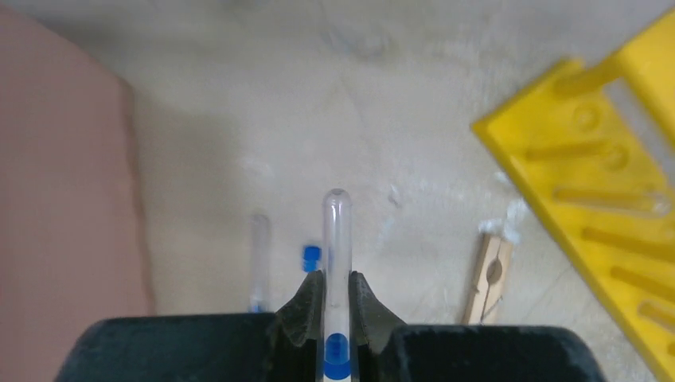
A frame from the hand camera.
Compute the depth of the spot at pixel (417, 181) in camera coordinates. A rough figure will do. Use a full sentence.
Along the camera's viewing axis, the spot at pixel (417, 181) is 9 inches out.
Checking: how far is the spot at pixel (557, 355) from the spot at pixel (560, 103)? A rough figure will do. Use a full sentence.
In the real scene, the spot at pixel (557, 355) and the spot at pixel (560, 103) are separated by 9 inches, point to point.
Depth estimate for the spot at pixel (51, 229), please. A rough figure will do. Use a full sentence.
In this image, the depth of the spot at pixel (51, 229) is roughly 6 inches.
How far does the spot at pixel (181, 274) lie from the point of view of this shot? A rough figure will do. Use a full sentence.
The distance between the lens and the spot at pixel (181, 274) is 10 inches.
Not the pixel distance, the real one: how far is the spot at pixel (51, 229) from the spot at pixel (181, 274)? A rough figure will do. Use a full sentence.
In the real scene, the spot at pixel (51, 229) and the spot at pixel (181, 274) are separated by 4 inches, point to point.
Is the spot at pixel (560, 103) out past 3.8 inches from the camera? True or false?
true
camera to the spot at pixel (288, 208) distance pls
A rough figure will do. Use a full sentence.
Relative to the camera, the spot at pixel (288, 208) sits at a depth of 10 inches.
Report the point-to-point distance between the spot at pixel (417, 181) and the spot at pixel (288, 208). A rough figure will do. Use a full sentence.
Between the spot at pixel (417, 181) and the spot at pixel (288, 208), the distance is 4 inches.
